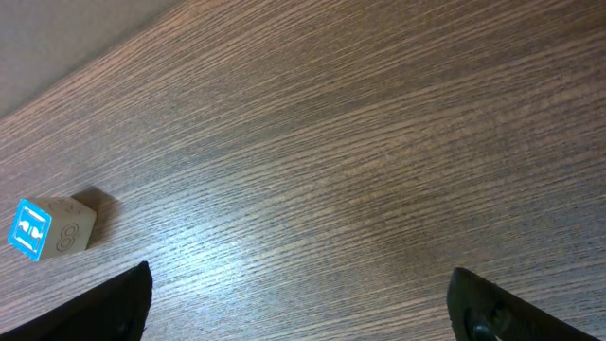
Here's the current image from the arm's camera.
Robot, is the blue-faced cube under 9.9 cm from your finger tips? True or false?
false
